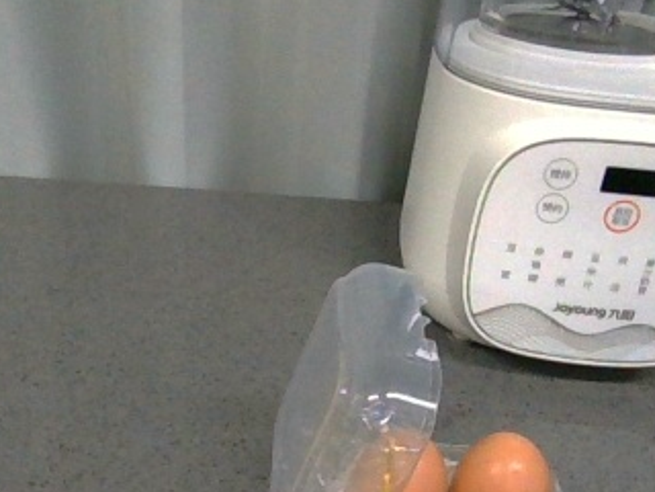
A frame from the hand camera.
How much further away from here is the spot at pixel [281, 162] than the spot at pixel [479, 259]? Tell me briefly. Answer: That's about 25.5cm.
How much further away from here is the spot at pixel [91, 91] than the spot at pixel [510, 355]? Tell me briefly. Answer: That's about 16.8cm.
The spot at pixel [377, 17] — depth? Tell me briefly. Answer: Looks like 67.8cm.
